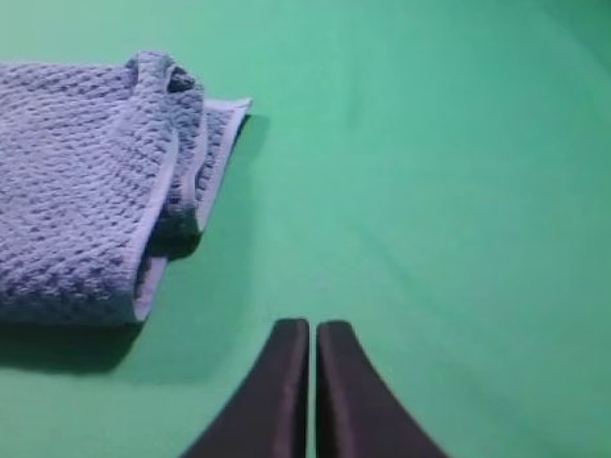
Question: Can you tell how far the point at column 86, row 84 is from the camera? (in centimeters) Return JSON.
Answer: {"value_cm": 38.4}

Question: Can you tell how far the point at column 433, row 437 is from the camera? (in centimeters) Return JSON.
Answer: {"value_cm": 25.2}

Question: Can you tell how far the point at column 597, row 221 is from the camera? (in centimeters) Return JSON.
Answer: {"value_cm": 34.4}

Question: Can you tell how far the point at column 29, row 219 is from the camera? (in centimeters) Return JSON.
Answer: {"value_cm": 30.0}

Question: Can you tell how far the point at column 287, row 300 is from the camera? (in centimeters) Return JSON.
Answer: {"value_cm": 30.3}

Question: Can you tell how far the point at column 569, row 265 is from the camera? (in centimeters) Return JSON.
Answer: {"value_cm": 32.0}

